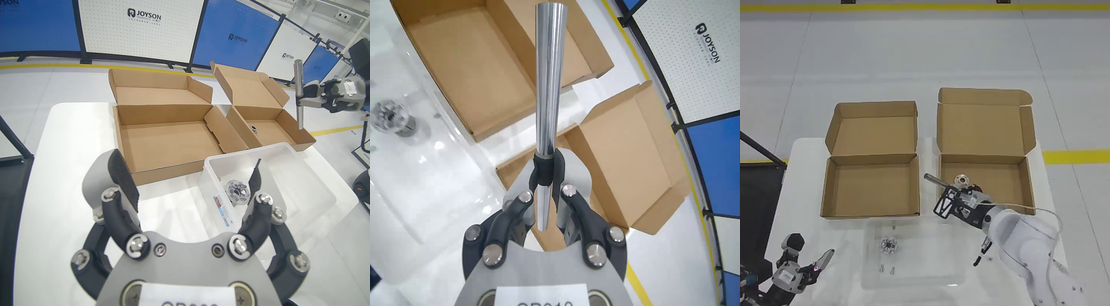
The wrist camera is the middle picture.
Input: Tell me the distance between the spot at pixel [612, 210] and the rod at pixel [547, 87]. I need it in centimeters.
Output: 38.1
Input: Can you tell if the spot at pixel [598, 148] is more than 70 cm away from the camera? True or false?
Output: False
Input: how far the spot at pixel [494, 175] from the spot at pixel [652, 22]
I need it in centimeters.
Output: 218.8
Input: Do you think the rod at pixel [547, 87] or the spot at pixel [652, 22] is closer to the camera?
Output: rod at pixel [547, 87]
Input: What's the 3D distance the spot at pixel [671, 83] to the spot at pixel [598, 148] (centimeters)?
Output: 185.5
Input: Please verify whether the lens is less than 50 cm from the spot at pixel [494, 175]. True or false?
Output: True
